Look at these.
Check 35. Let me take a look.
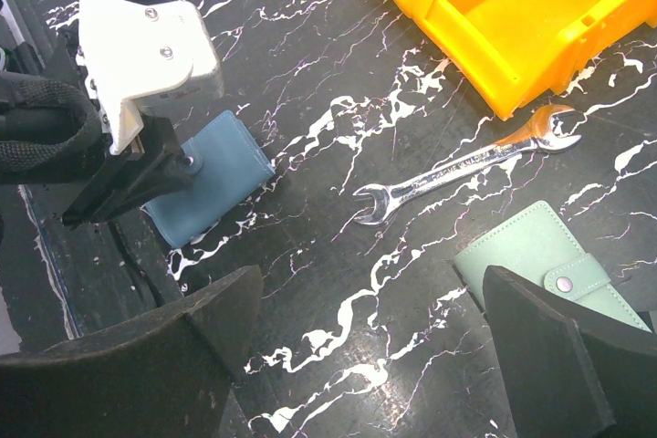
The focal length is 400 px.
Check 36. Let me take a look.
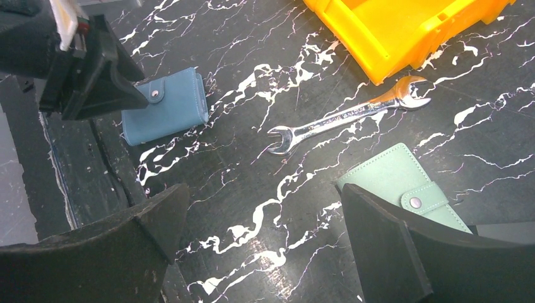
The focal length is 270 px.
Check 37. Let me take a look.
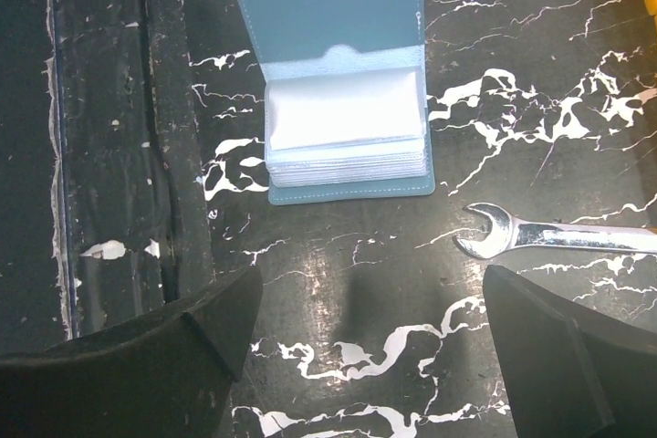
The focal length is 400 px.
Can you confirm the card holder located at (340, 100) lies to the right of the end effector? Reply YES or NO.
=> NO
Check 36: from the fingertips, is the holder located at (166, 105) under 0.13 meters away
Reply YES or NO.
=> NO
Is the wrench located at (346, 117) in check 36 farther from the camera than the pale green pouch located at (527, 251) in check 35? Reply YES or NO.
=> YES
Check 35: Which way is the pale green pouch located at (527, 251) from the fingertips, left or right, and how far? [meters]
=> 0.105 right
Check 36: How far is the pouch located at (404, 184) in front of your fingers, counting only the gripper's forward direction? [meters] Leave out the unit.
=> 0.052
